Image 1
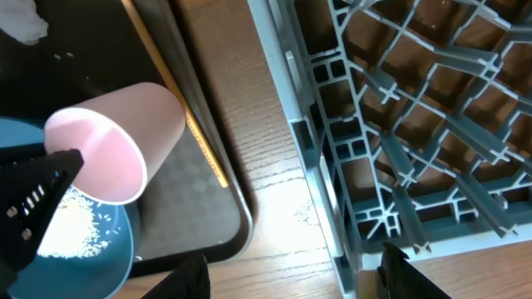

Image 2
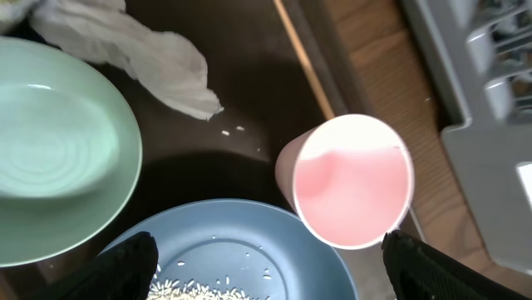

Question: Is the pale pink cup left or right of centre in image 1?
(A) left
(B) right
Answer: (A)

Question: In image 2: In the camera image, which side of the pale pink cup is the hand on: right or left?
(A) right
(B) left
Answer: (B)

